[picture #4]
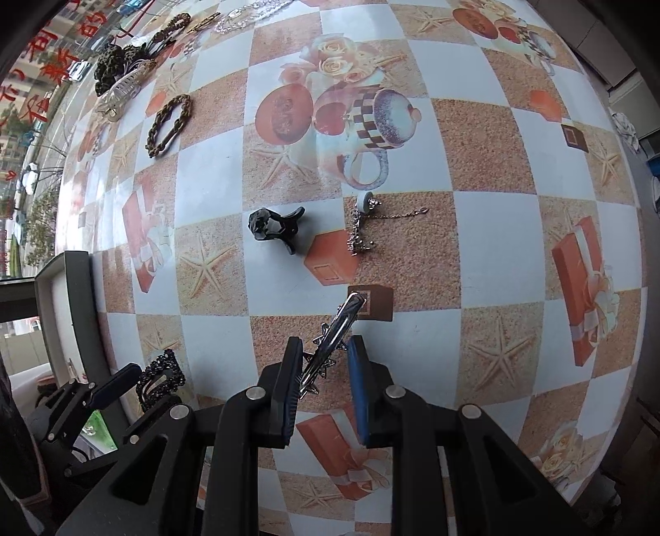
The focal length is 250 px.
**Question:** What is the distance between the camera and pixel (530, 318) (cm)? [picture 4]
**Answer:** About 11.9 cm.

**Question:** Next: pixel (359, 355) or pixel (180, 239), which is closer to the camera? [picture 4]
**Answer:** Pixel (359, 355).

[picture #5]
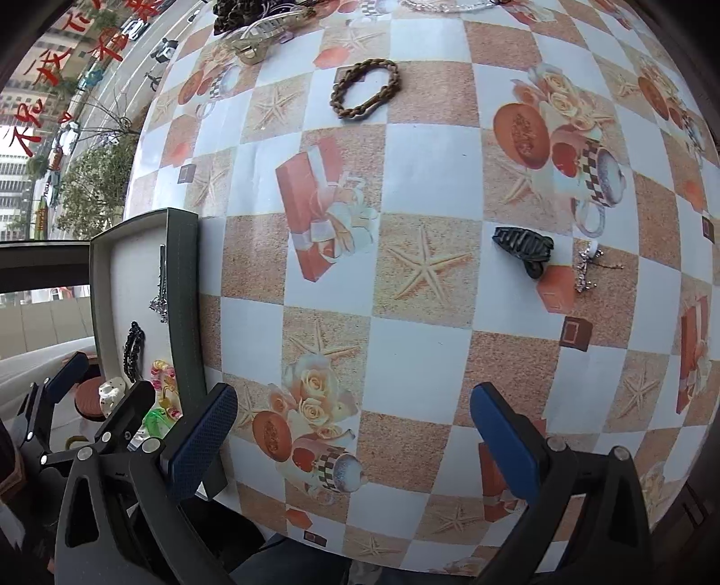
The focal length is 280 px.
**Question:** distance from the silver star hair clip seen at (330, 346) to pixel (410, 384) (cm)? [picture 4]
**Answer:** About 6.2 cm.

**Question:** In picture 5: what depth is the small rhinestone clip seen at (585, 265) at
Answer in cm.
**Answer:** About 12.8 cm.

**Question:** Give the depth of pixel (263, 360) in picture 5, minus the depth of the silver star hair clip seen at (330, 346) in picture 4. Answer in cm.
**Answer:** 8.6 cm.

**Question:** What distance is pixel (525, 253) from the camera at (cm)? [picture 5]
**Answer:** About 12.8 cm.

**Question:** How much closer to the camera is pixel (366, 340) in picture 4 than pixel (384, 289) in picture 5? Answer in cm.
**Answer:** 3.1 cm.

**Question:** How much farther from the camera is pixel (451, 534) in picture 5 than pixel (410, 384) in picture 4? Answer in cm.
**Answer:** 3.5 cm.

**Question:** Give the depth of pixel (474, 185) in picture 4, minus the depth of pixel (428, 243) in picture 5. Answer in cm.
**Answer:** -4.1 cm.

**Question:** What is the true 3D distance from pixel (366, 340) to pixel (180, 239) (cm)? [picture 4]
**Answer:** About 15.2 cm.

